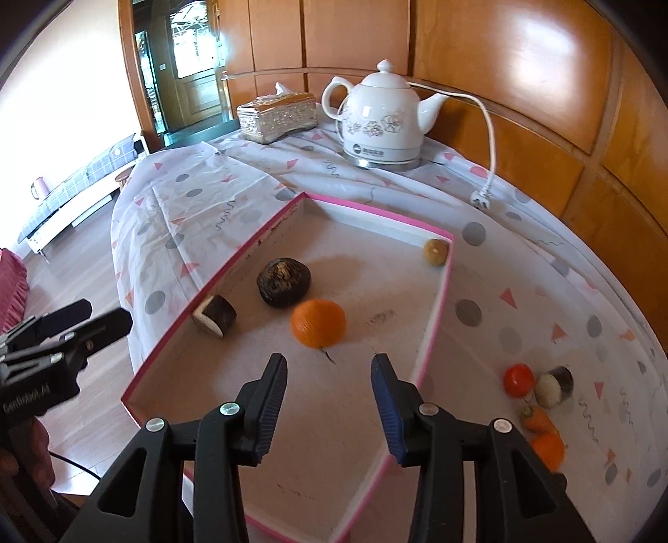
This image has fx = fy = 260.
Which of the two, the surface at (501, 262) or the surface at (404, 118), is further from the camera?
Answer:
The surface at (404, 118)
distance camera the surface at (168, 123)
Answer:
110.2 inches
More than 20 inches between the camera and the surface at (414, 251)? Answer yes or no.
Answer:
No
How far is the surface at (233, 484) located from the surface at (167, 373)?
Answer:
7.1 inches
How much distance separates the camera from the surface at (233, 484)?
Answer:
1.9 inches
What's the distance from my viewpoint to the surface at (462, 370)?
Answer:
7.4 inches
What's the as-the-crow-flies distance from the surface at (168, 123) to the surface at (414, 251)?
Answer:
175.8 inches
